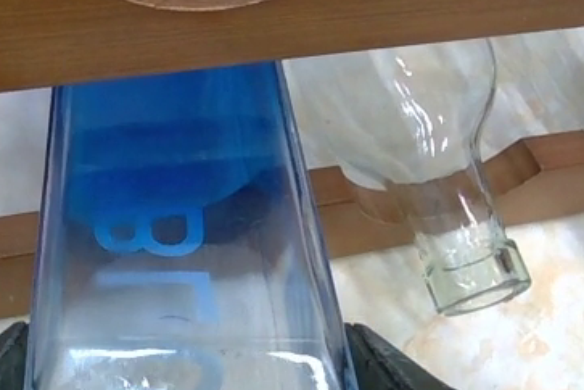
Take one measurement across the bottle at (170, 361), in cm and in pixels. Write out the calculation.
Actual size ≈ 5.7 cm
Edge pixels: (28, 378), (344, 341)
Size in the image = √((344 − 28)² + (378 − 341)²) = 318 px
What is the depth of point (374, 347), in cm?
12.8
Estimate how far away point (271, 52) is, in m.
0.141
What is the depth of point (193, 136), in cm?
14.4
